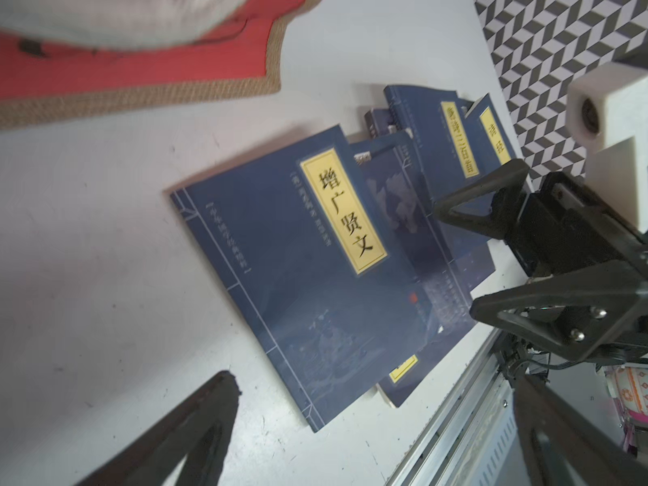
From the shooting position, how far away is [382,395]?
0.826 feet

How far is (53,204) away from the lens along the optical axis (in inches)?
6.82

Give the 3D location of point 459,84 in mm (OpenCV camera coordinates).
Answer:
(254, -276, 491)

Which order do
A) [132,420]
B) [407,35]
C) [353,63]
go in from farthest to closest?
[407,35] > [353,63] > [132,420]

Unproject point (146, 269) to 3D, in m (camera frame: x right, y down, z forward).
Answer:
(-0.113, 0.016, 0.188)

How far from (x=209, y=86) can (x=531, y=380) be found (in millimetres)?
252

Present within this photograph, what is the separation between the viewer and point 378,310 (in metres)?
0.221

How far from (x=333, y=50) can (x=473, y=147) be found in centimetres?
21.7

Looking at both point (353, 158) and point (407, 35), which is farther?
point (407, 35)

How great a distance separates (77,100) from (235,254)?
119 millimetres

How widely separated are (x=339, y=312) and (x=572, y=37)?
26.50 inches

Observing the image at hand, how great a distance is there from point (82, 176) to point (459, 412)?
40.1 centimetres

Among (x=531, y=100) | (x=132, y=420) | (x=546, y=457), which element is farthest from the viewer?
(x=531, y=100)

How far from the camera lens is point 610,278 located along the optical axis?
0.419 ft

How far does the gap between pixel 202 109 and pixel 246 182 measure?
0.240 ft

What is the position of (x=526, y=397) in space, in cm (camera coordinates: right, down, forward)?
(6.5, 4.7, 8.0)

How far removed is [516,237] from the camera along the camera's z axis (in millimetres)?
223

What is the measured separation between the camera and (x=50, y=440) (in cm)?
14.8

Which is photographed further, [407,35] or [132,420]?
[407,35]

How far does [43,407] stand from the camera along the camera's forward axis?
0.151 m

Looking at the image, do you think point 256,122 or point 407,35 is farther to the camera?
point 407,35

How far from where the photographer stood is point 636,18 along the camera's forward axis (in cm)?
41.2

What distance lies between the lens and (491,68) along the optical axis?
1.910 feet
